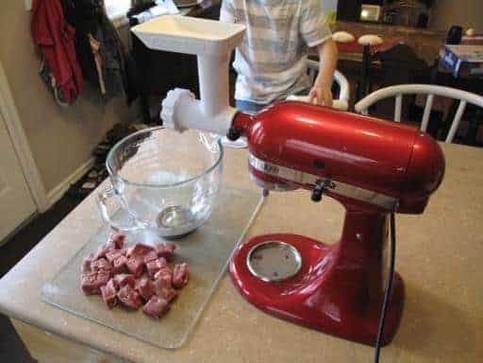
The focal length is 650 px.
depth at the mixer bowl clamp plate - 1183 mm
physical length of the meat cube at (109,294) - 47 mm
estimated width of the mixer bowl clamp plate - 99 mm
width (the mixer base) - 202 mm
